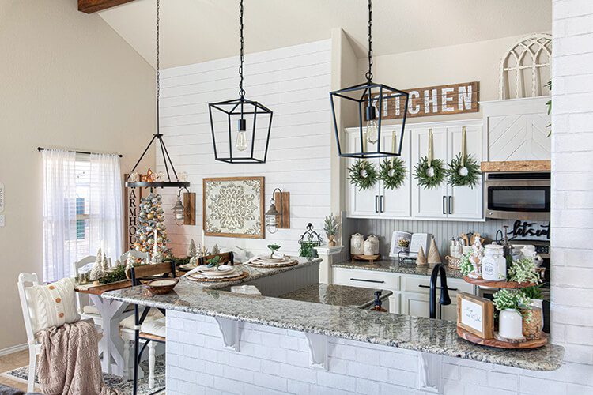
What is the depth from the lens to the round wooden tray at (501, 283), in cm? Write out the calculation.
Opposite edges: (463, 279), (537, 285)
Real span across the view: about 27.0 cm
Apparent span = sqrt((537 - 463)^2 + (285 - 279)^2) = 74 px
Focal length: about 480 px
Depth = focal length * real span / apparent span = 480 * 27.0 / 74 = 175.1 cm
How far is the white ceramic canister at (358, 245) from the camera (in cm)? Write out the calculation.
Opposite edges: (357, 233), (357, 255)
Real span across the view: about 24.5 cm
Apparent span = 255 - 233 = 22 px
Depth = focal length * real span / apparent span = 480 * 24.5 / 22 = 534.5 cm
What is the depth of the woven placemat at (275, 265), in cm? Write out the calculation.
Opposite edges: (246, 264), (298, 262)
Real span across the view: about 36.8 cm
Apparent span = sqrt((298 - 246)^2 + (264 - 262)^2) = 52 px
Depth = focal length * real span / apparent span = 480 * 36.8 / 52 = 339.7 cm
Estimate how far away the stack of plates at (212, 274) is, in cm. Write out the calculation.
Opposite edges: (184, 275), (248, 274)
Real span across the view: about 39.5 cm
Apparent span = sqrt((248 - 184)^2 + (275 - 274)^2) = 64 px
Depth = focal length * real span / apparent span = 480 * 39.5 / 64 = 296.2 cm
